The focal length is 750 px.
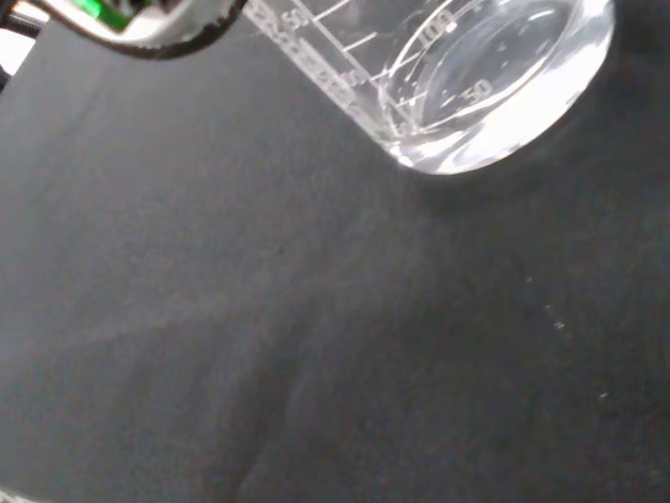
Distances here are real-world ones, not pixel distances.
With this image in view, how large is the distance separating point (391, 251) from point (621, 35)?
0.232 ft

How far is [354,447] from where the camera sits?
0.155 meters

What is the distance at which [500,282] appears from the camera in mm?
152

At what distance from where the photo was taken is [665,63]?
0.504 feet

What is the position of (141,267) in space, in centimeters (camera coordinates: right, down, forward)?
(-6.9, 0.6, 27.1)

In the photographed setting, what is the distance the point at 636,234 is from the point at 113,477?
0.152 meters

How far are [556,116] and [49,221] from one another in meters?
0.277

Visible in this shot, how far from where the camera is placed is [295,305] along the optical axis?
0.195 metres

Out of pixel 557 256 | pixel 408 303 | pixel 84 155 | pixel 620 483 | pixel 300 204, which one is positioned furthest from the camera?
pixel 84 155

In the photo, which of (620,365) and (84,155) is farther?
(84,155)

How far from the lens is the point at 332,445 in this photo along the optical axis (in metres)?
0.160

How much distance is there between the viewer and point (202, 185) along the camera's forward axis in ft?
0.902

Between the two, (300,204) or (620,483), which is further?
(300,204)

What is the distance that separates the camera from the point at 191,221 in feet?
0.867

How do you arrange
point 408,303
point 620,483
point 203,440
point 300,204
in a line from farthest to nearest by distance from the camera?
point 300,204 > point 203,440 > point 408,303 > point 620,483

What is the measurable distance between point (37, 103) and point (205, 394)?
39.3 centimetres

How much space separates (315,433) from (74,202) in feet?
0.781

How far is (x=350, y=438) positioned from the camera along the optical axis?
6.18 inches

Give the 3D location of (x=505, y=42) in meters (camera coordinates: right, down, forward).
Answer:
(0.038, -0.046, 0.165)

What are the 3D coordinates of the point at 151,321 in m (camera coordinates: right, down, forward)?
(-0.059, 0.023, 0.244)

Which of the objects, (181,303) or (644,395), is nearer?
(644,395)

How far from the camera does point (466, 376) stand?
0.145m
